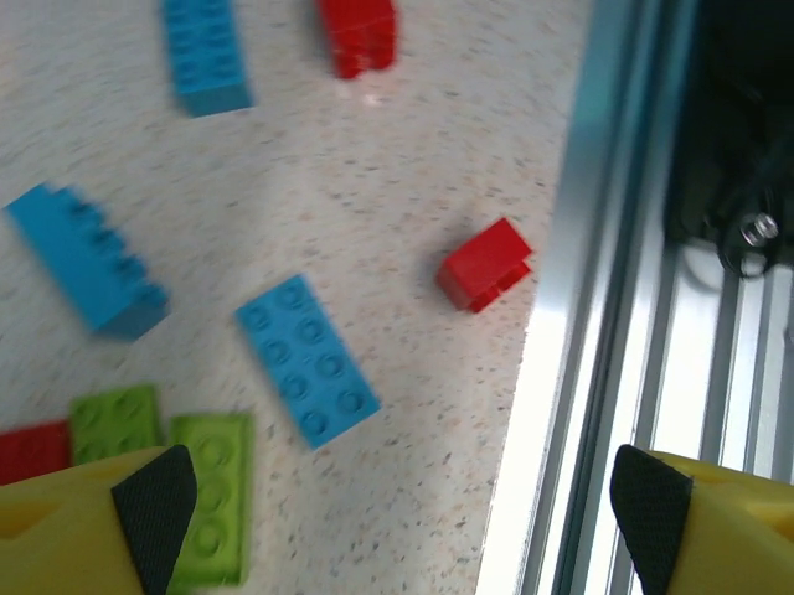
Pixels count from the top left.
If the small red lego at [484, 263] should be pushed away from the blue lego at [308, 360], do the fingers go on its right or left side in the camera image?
left
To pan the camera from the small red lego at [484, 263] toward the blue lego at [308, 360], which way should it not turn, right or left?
right
